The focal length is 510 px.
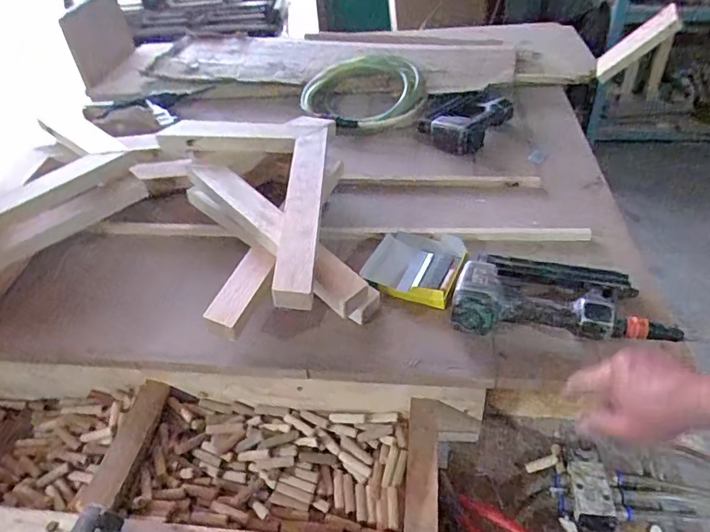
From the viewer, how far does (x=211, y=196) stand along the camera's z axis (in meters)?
0.856

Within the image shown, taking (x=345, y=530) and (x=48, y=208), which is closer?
(x=345, y=530)

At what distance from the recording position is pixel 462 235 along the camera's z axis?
826mm

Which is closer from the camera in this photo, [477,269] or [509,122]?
[477,269]

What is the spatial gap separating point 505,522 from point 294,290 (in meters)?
0.368

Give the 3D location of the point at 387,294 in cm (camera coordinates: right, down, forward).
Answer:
(4.8, 4.2, 74.3)

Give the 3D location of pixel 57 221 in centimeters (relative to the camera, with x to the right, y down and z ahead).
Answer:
(-51.0, -7.6, 87.9)

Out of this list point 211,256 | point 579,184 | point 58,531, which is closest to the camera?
point 58,531

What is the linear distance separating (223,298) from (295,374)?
139mm

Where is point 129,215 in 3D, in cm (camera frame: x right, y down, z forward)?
(-41.8, -9.3, 94.8)

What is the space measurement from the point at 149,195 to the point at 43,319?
285 millimetres

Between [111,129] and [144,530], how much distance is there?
0.797 m

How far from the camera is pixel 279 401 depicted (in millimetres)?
716

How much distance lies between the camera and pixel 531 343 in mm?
666

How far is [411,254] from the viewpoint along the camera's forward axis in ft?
2.766

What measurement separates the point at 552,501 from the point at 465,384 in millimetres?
170

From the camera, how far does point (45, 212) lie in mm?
865

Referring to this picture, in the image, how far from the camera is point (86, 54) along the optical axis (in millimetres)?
1373

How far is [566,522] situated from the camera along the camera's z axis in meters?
0.608

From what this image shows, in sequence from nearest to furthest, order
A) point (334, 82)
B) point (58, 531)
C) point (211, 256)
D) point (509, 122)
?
1. point (58, 531)
2. point (211, 256)
3. point (509, 122)
4. point (334, 82)

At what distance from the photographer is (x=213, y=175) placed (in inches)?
33.48

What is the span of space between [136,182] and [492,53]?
935 mm

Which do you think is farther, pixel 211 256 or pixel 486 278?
pixel 211 256
